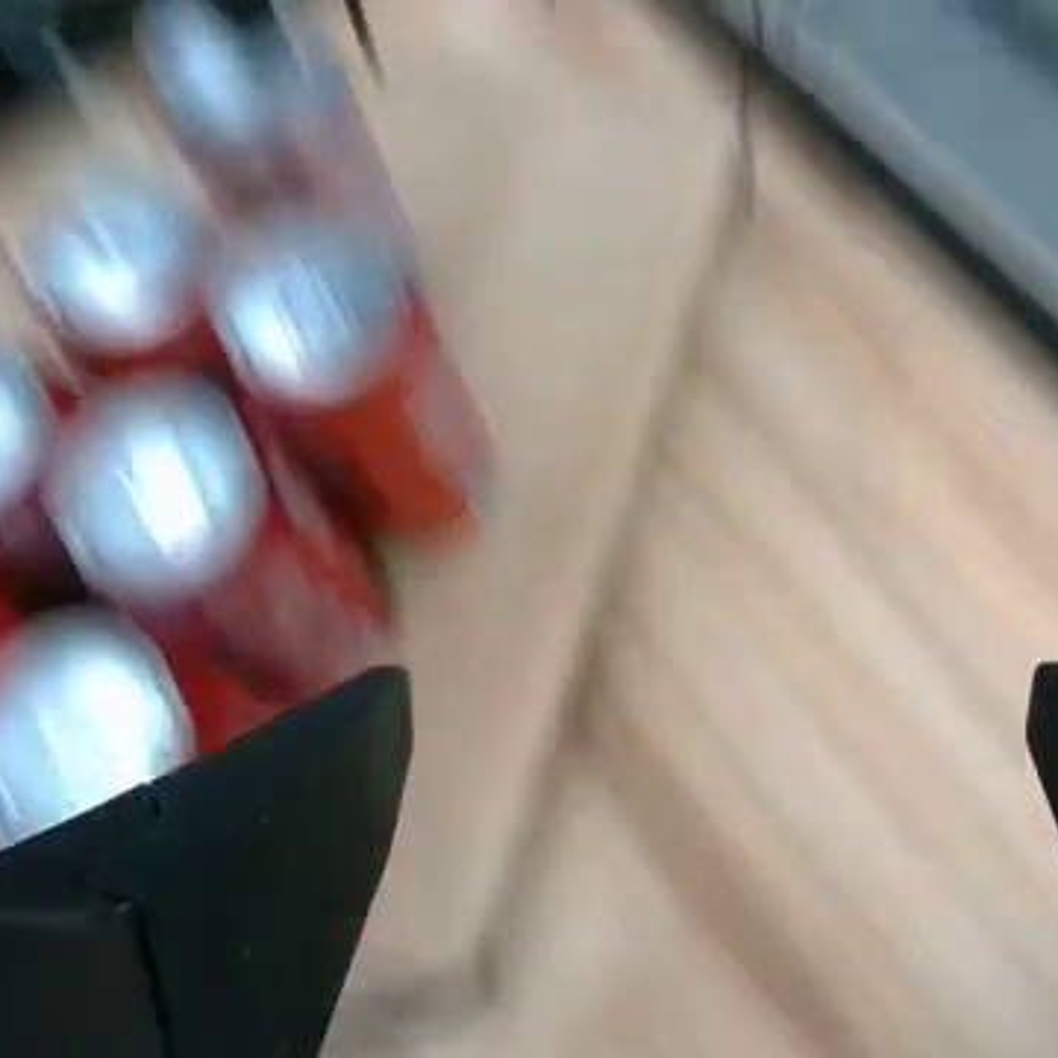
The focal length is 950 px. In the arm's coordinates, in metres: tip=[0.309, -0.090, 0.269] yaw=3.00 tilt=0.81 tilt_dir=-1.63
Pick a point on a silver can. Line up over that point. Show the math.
Silver can: at (77, 730)
Where the gripper would land: (735, 901)
Offset right in the picture ≈ -0.156 m
Offset up in the picture ≈ 0.025 m
Picture right, in the arm's axes = (cos(yaw), sin(yaw)) = (cos(3.00), sin(3.00)) = (-0.990, 0.141)
Picture up, in the arm's axes = (-sin(yaw), cos(yaw)) = (-0.141, -0.990)
Move = offset right × picture right + offset up × picture up = -0.156 × (-0.990, 0.141) + 0.025 × (-0.141, -0.990) = (0.151, -0.047) m
New position = tip + move = (0.309, -0.090) + (0.151, -0.047) = (0.460, -0.137) m
Length of the move = √(0.151² + (-0.047)²) = 0.158 m
Already lined up (within 0.02 m)? 0.158 ≥ 0.02, so no
